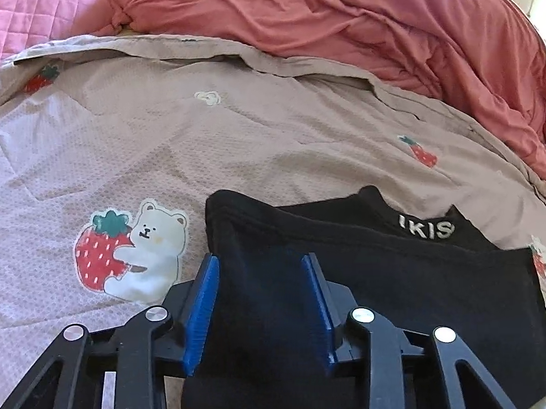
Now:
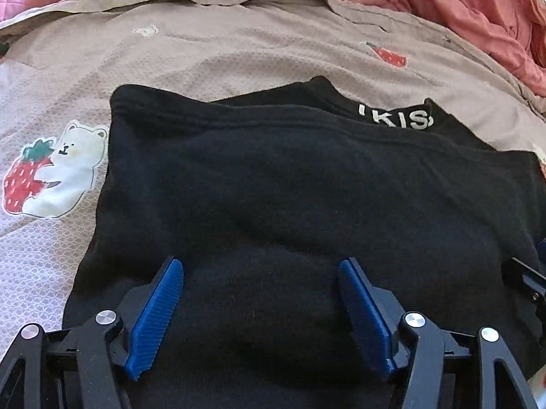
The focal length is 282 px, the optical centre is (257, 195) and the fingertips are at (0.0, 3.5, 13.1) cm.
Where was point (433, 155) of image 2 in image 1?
[452, 267]
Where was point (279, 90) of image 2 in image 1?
[342, 201]
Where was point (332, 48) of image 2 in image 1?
[380, 149]
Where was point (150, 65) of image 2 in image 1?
[220, 146]
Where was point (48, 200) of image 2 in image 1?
[135, 286]
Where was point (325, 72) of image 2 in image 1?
[374, 178]
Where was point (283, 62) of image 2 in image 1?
[342, 165]
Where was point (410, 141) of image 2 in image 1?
[436, 254]
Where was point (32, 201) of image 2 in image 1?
[115, 282]
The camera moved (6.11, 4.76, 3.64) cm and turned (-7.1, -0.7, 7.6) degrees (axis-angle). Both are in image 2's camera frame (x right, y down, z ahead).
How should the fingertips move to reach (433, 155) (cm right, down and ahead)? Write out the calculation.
In image 1: (452, 267)
Lens distortion: too large to triangulate
Depth ≈ 17.2 cm
Right of the camera ≈ 12.6 cm
Down from the camera ≈ -2.8 cm
Offset = (right, down, depth) - fingertips = (12.6, -2.8, 17.2) - (0.0, 3.5, 13.1) = (12.6, -6.3, 4.1) cm
Is that point where the fingertips would close? no
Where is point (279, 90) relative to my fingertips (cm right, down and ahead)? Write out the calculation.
In image 1: (342, 201)
Lens distortion: small
With the camera's turn undone = (342, 201) rotated by (7.1, 0.7, -7.6) degrees = (344, 154)
Disparity in x = 344 - 279 = 65 px
Pixels from centre = 344 - 257 = 87 px
Depth = (focal length · move right - pixels from centre · move ahead) / disparity = (282 · 6.11 - 87 · 3.64) / 65 = (1723.02 - 316.68) / 65 = 1406.34 / 65 = 21.6 cm
Right of the camera ≈ 1.7 cm
Down from the camera ≈ -8.5 cm
Offset = (right, down, depth) - fingertips = (1.7, -8.5, 21.6) - (0.0, 3.5, 13.1) = (1.7, -12.0, 8.5) cm
Is that point where the fingertips would close? no
